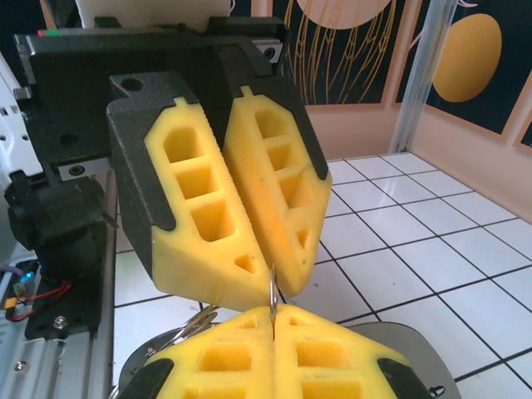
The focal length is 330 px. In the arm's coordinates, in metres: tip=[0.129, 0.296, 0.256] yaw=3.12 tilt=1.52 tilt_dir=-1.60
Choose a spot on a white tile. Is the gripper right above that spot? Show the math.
White tile: at (462, 352)
Spot straight below the gripper: (273, 324)
Error right in the picture ≈ 0.234 m
Error up in the picture ≈ 0.171 m (as if seen from straight overhead; perspective puts the point's pixel below the landing spot)
Picture right, in the arm's axes = (cos(yaw), sin(yaw)) = (cos(3.12), sin(3.12)) = (-1.000, 0.022)
Picture up, in the arm's axes = (-sin(yaw), cos(yaw)) = (-0.022, -1.000)
Move = error right * picture right + error up * picture up = 0.234 * (-1.000, 0.022) + 0.171 * (-0.022, -1.000) = (-0.238, -0.166) m
New position = tip + move = (0.129, 0.296) + (-0.238, -0.166) = (-0.109, 0.130) m
Length of the move = sqrt((-0.238)^2 + (-0.166)^2) = 0.290 m
Lined up (within 0.02 m)? 0.290 >= 0.02, so no
